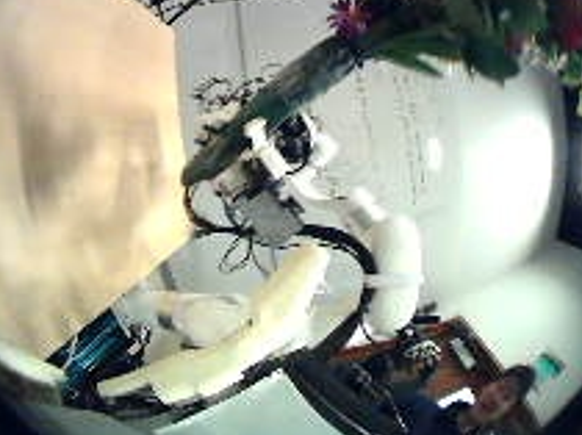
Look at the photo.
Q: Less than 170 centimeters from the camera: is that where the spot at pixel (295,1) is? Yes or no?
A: Yes.
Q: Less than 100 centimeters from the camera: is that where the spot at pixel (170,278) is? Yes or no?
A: No.
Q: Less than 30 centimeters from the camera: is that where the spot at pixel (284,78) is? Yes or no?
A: Yes.
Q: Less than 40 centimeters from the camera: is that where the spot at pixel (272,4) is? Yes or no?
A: No.
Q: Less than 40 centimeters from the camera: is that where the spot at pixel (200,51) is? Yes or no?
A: No.
